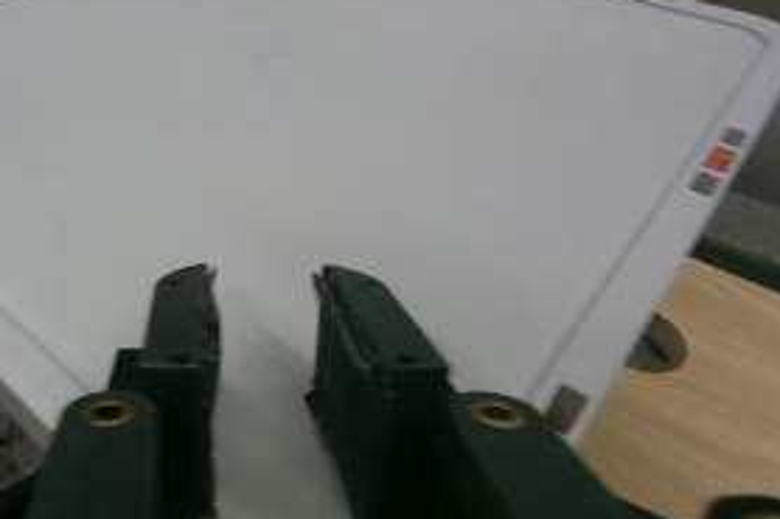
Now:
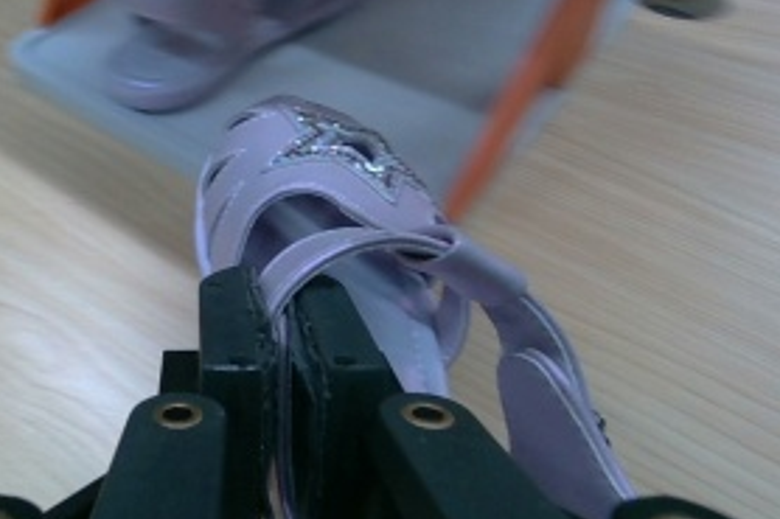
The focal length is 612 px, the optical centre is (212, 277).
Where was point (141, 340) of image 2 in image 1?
out of view
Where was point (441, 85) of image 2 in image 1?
hidden
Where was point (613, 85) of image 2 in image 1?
hidden
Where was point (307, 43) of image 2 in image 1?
hidden
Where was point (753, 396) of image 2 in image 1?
out of view
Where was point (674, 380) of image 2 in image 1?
out of view
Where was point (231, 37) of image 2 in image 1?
hidden
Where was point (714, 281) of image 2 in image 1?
out of view
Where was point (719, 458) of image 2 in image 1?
out of view
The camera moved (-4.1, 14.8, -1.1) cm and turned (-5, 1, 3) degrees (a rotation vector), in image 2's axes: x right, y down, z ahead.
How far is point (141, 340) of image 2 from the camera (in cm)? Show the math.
Match in image 1: out of view, so can't triangulate
Estimated depth ≈ 21.4 cm
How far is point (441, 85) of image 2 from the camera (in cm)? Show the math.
Match in image 1: hidden, so can't triangulate
Estimated depth ≈ 28.6 cm
